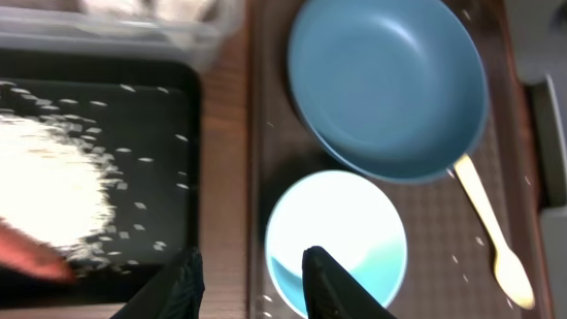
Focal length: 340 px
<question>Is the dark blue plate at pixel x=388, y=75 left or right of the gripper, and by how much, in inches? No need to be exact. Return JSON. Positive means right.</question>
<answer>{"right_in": 6}</answer>
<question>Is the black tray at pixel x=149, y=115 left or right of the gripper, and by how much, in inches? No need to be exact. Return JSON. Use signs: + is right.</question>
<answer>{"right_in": -4}</answer>
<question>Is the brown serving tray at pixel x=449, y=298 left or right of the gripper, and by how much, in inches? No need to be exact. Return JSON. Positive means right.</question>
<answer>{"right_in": 8}</answer>
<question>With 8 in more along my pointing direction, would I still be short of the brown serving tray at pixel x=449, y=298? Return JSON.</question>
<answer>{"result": false}</answer>
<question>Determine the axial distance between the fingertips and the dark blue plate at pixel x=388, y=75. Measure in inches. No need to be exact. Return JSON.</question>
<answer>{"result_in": 11}</answer>
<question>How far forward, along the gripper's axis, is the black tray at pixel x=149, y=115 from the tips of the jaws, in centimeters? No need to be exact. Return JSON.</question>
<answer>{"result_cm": 21}</answer>
